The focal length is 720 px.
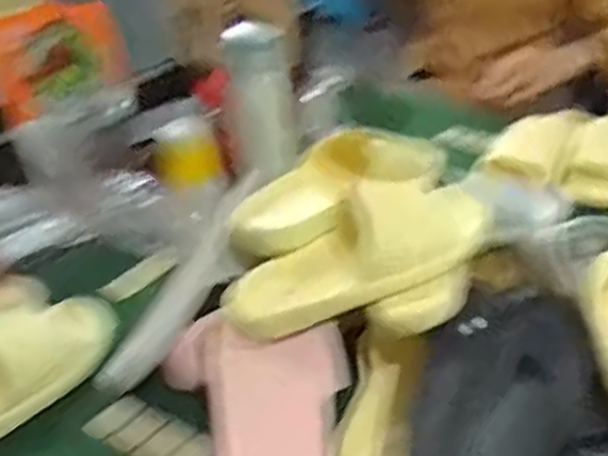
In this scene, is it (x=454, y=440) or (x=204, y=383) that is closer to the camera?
(x=454, y=440)

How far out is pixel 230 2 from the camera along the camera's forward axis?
0.99 m

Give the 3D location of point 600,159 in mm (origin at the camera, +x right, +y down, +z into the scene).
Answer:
(391, -92, 926)

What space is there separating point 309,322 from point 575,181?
461 millimetres

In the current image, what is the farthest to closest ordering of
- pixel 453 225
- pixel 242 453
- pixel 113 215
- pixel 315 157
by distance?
pixel 113 215 → pixel 315 157 → pixel 453 225 → pixel 242 453

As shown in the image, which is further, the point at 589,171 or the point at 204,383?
the point at 589,171

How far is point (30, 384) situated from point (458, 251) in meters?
0.41

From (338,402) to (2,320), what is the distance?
358 millimetres

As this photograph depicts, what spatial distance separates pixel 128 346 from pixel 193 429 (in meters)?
0.11

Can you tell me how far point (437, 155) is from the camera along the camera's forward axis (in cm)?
79.1

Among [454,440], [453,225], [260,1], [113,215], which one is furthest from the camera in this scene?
[260,1]

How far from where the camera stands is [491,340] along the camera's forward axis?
0.62 meters

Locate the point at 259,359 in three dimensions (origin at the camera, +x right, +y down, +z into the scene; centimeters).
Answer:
(-3.8, 11.6, 63.7)

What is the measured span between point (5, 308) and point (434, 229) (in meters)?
0.45

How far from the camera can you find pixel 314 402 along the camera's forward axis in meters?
0.61

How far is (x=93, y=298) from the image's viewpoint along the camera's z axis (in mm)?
813

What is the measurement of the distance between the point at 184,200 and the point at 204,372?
0.30 metres

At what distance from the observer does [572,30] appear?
1200 mm

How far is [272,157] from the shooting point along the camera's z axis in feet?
3.15

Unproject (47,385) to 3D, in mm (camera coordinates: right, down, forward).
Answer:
(-234, 147, 698)

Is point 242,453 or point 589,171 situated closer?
point 242,453

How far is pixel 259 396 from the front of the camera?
2.035 feet

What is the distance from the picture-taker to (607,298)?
60.1 centimetres
